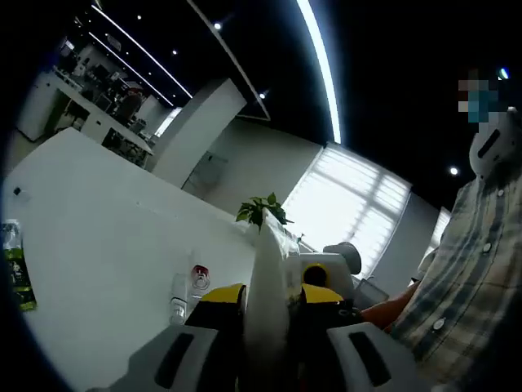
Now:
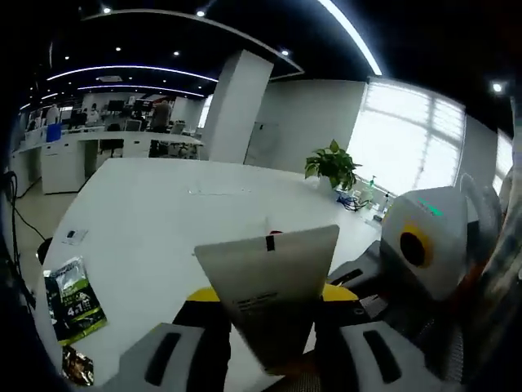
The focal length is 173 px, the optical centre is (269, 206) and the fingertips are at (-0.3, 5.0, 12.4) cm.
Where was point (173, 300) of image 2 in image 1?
[95, 308]
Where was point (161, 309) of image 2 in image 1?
[85, 313]
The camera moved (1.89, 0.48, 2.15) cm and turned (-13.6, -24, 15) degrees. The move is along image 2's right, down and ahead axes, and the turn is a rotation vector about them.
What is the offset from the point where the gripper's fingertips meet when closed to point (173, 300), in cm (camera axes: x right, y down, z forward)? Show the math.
In image 1: (95, 308)
Lens distortion: too large to triangulate
Depth by eye ≈ 19.9 cm
Right of the camera ≈ -14.2 cm
Down from the camera ≈ 13.9 cm
From the fingertips = (right, down, depth) − fingertips = (-14.2, 13.9, 19.9) − (-0.3, 5.0, 12.4) = (-13.9, 8.9, 7.5) cm
Would closing now pinch that exact spot? no
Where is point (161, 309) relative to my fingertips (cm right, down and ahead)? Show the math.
In image 1: (85, 313)
Lens distortion: too large to triangulate
Depth by eye ≈ 17.7 cm
Right of the camera ≈ -15.2 cm
Down from the camera ≈ 14.5 cm
From the fingertips = (right, down, depth) − fingertips = (-15.2, 14.5, 17.7) − (-0.3, 5.0, 12.4) = (-14.9, 9.5, 5.3) cm
Would closing now pinch that exact spot? no
